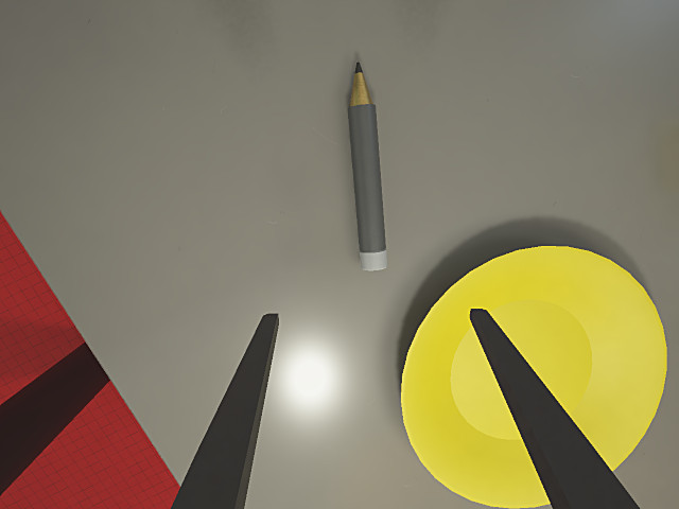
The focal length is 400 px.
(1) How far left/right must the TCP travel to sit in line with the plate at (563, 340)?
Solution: Approximately 15.4 centimeters to the right.
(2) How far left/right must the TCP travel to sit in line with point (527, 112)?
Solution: Approximately 11.5 centimeters to the right.
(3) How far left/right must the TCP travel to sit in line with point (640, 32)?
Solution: Approximately 19.0 centimeters to the right.
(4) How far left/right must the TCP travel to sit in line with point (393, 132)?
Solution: Approximately 2.4 centimeters to the right.
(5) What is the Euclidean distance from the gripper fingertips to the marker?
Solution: Distance is 13.1 centimeters.
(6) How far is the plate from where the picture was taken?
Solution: The plate sits about 29.8 centimeters away.
